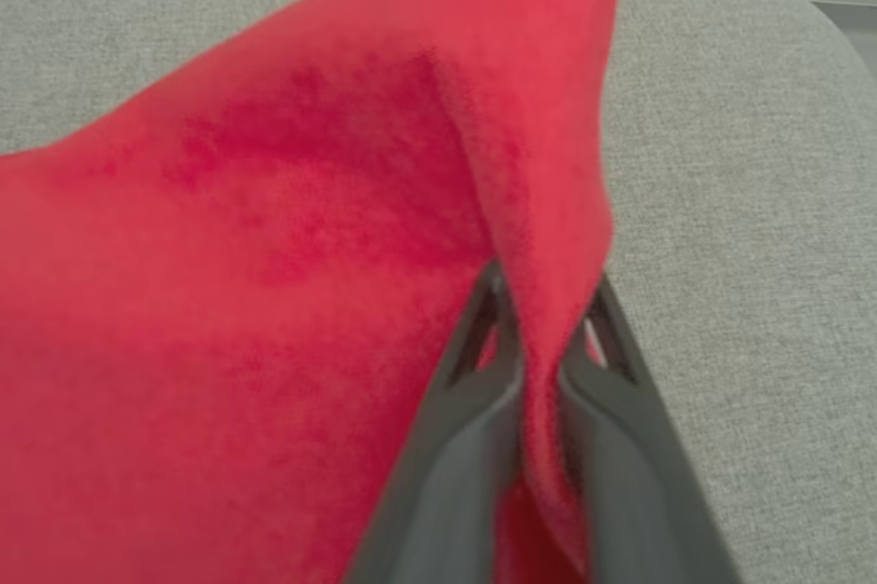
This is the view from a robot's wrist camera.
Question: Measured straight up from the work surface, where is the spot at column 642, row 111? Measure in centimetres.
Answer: ~0.0 centimetres.

